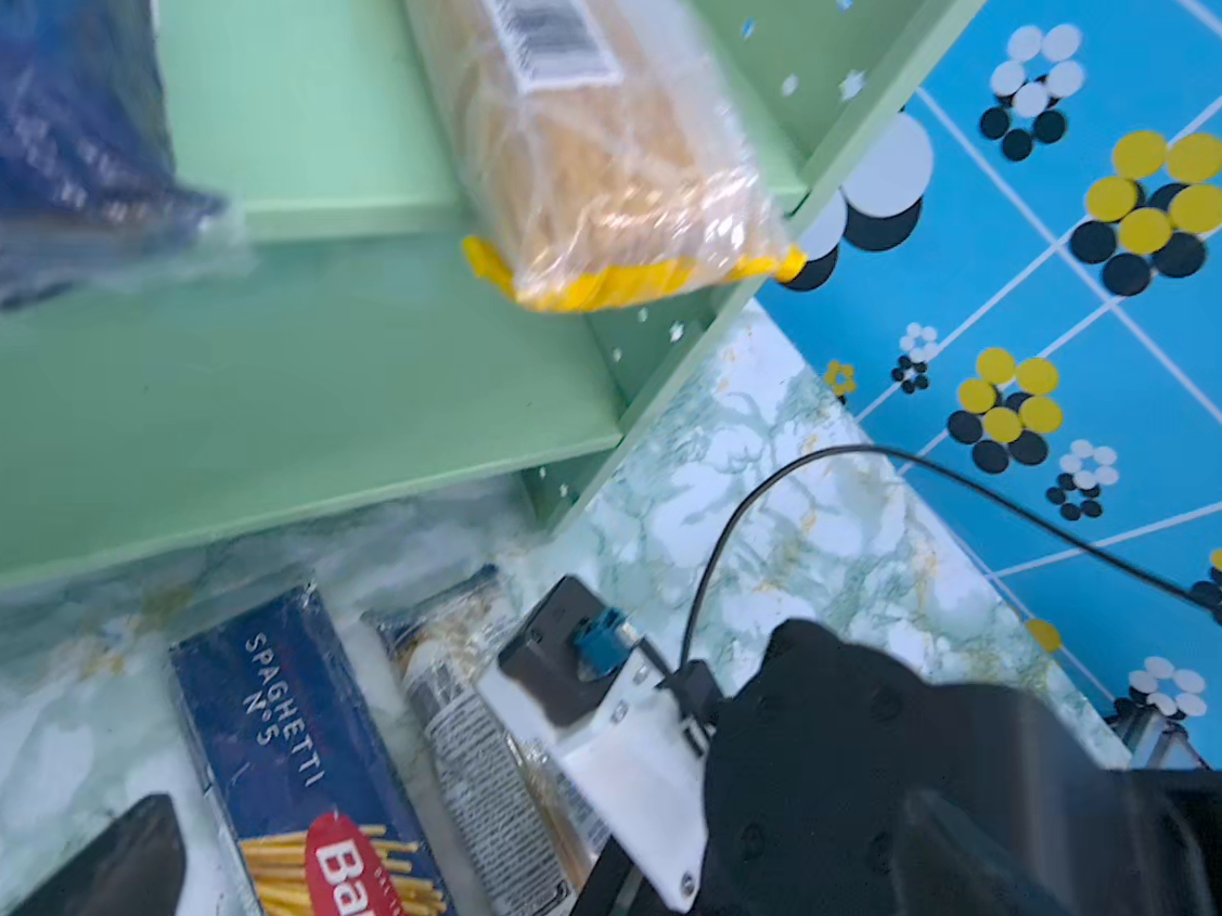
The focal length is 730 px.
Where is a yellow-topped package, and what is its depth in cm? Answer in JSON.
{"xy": [593, 127], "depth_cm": 15.8}
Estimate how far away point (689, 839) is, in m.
0.227
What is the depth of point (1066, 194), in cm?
51.9
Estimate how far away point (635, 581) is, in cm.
47.8
